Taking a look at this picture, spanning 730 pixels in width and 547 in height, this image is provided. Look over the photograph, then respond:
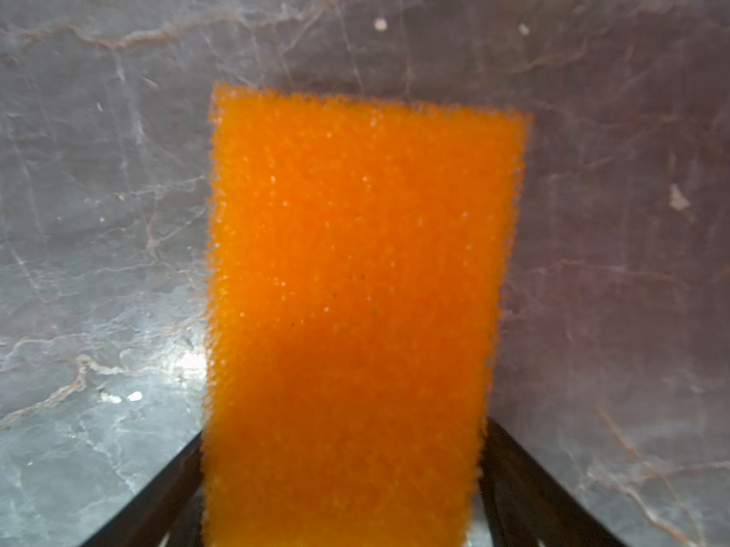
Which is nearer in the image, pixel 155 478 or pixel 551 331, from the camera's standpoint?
pixel 155 478

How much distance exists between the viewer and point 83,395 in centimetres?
9.3

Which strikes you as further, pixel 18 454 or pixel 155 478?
pixel 18 454

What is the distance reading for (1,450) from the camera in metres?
0.094

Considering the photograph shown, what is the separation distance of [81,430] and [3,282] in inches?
1.95

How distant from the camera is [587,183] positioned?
0.090 metres

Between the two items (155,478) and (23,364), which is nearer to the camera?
(155,478)

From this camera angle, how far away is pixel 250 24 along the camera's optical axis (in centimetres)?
8.1

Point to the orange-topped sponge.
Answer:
(348, 308)

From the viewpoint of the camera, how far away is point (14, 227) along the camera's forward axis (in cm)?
8.5

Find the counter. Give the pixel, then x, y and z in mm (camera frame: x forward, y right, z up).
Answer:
(31, 236), at (85, -100, 10)

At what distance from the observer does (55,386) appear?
9.2cm

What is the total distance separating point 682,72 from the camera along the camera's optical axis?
8.7cm

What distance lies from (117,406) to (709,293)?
18.2 centimetres

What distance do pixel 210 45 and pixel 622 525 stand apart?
18.5 cm

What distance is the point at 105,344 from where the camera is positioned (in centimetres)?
9.1

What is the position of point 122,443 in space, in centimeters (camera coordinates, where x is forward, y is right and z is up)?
(9.6, -7.9, -5.2)

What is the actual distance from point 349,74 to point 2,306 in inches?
4.87

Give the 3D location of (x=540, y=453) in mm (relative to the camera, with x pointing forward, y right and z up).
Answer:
(101, 55, -53)
